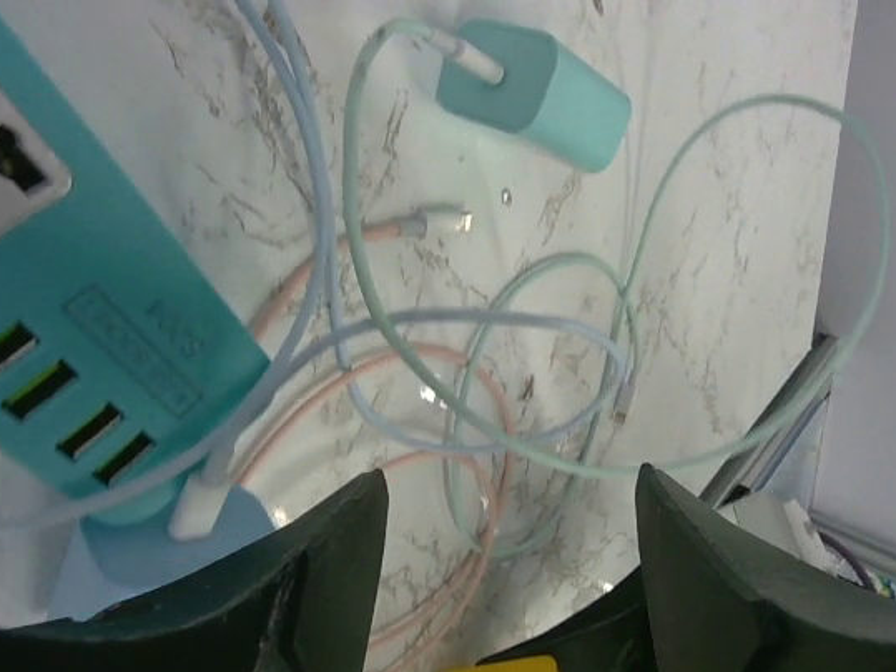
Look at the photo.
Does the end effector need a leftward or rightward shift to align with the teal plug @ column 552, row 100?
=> right
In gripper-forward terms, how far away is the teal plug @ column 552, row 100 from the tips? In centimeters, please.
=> approximately 9.3 centimetres
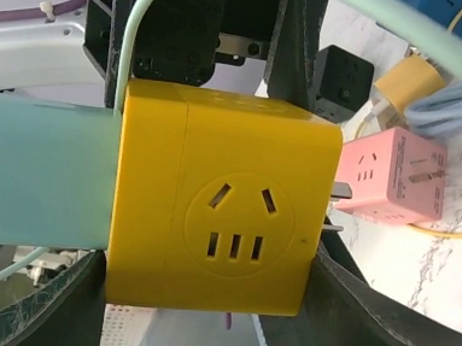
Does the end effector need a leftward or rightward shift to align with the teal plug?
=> left
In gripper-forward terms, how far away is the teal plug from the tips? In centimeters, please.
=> approximately 0.7 centimetres
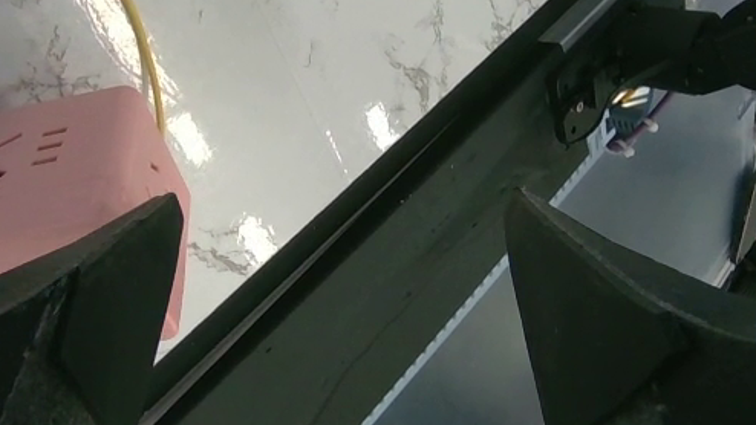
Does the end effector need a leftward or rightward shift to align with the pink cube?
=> left
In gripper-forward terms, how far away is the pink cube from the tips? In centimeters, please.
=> approximately 1.5 centimetres
